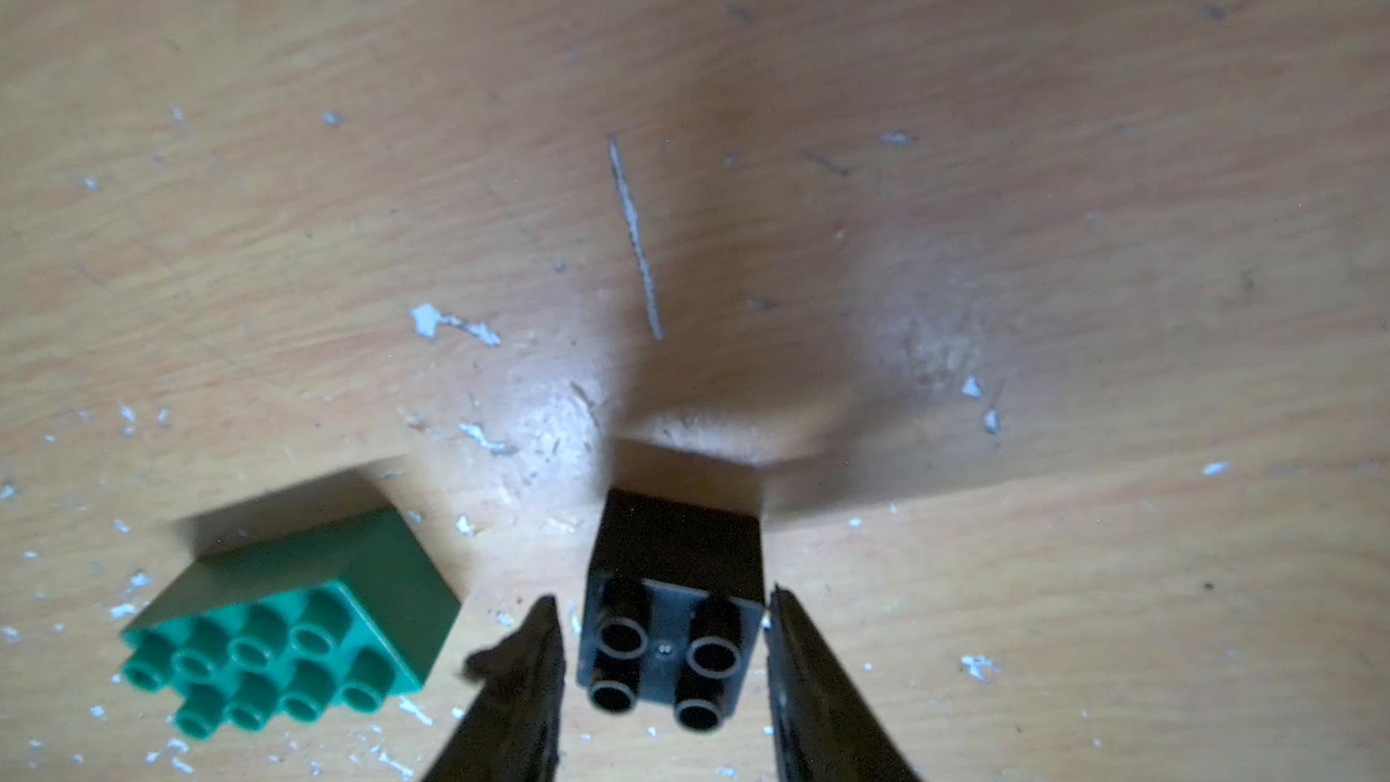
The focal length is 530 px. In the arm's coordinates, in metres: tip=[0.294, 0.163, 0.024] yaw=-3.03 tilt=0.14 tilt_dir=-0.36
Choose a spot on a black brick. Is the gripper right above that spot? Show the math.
Black brick: at (671, 591)
Spot straight below the gripper: (654, 623)
Error right in the image ≈ 0.003 m
Error up in the image ≈ 0.010 m
Image right, in the arm's axes = (cos(yaw), sin(yaw)) = (cos(-3.03), sin(-3.03)) = (-0.994, -0.111)
Image up, in the arm's axes = (-sin(yaw), cos(yaw)) = (0.111, -0.994)
Move = error right * image right + error up * image up = 0.003 * (-0.994, -0.111) + 0.010 * (0.111, -0.994) = (-0.002, -0.010) m
New position = tip + move = (0.294, 0.163) + (-0.002, -0.010) = (0.292, 0.153) m
Distance to move = sqrt((-0.002)^2 + (-0.010)^2) = 0.010 m
Lined up (within 0.02 m)? 0.010 < 0.02, so yes
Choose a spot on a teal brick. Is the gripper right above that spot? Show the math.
Teal brick: at (311, 614)
Spot straight below the gripper: (654, 623)
Error right in the image ≈ -0.065 m
Error up in the image ≈ -0.004 m
Image right, in the arm's axes = (cos(yaw), sin(yaw)) = (cos(-3.03), sin(-3.03)) = (-0.994, -0.111)
Image up, in the arm's axes = (-sin(yaw), cos(yaw)) = (0.111, -0.994)
Move = error right * image right + error up * image up = -0.065 * (-0.994, -0.111) + (-0.004) * (0.111, -0.994) = (0.064, 0.011) m
New position = tip + move = (0.294, 0.163) + (0.064, 0.011) = (0.358, 0.174) m
Distance to move = sqrt(0.064^2 + 0.011^2) = 0.065 m
Lined up (within 0.02 m)? 0.065 >= 0.02, so no
